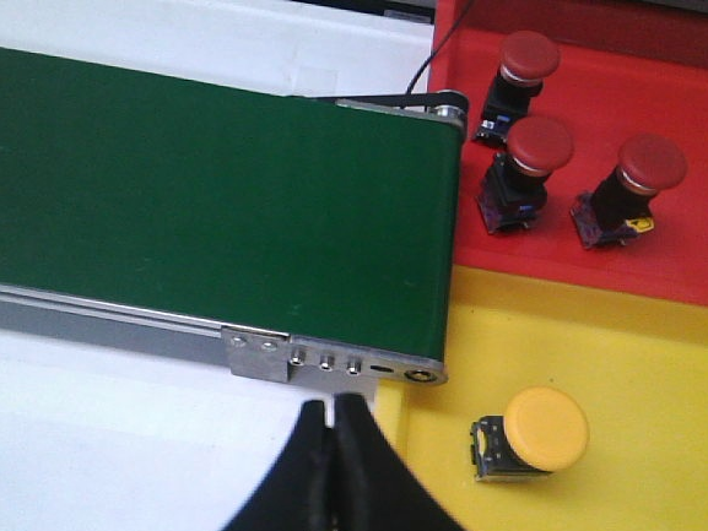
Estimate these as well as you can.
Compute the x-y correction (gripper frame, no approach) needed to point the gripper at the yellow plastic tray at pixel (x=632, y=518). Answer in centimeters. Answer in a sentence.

The sideways and vertical offset from the gripper's axis to the yellow plastic tray at pixel (x=632, y=518) is 16.2 cm right and 16.7 cm down.

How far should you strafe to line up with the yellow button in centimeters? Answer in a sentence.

Taken left-right from the claw, the yellow button is located 9.4 cm right.

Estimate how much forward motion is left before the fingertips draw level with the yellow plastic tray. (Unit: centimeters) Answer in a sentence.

In the pointing direction, the distance still to close between the jaws and the yellow plastic tray is 16.9 cm.

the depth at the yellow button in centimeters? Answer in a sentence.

The scene depth at the yellow button is 27.4 cm.

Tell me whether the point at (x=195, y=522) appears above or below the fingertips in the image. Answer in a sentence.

The point at (x=195, y=522) appears below the fingertips in the image.

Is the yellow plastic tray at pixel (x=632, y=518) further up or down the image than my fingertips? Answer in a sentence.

In the image, the yellow plastic tray at pixel (x=632, y=518) appears further down.

